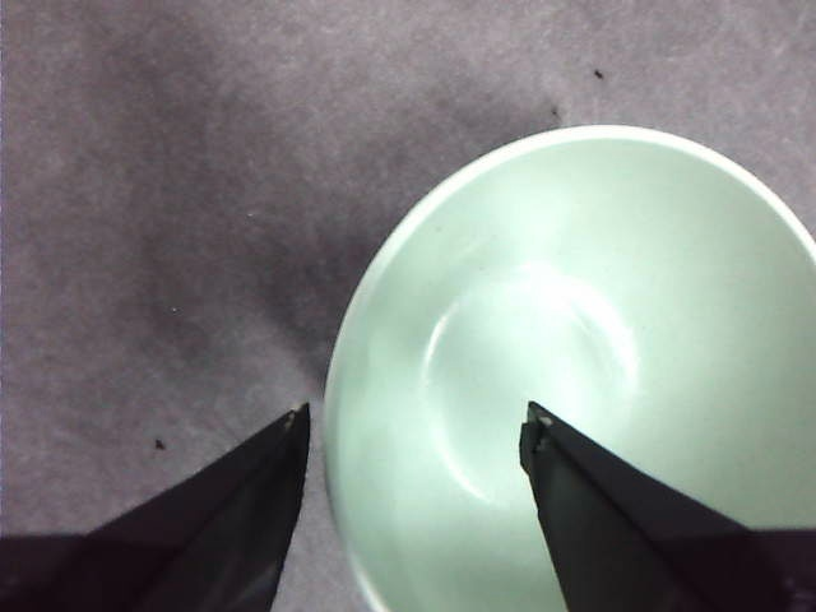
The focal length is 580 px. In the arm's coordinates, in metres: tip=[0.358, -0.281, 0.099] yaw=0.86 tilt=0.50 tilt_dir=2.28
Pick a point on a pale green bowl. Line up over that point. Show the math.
Pale green bowl: pixel (607, 274)
Where the gripper would land: (403, 412)
Gap right in the picture ≈ 0.074 m
Gap up in the picture ≈ 0.048 m
Picture right, in the arm's axes = (cos(yaw), sin(yaw)) = (cos(0.86), sin(0.86)) = (0.652, 0.758)
Picture up, in the arm's axes = (-sin(yaw), cos(yaw)) = (-0.758, 0.652)
Move = gap right × picture right + gap up × picture up = 0.074 × (0.652, 0.758) + 0.048 × (-0.758, 0.652) = (0.012, 0.087) m
Target = tip + move = (0.358, -0.281) + (0.012, 0.087) = (0.370, -0.194) m
Length of the move = √(0.012² + 0.087²) = 0.088 m
Already lined up (within 0.02 m)? 0.088 ≥ 0.02, so no
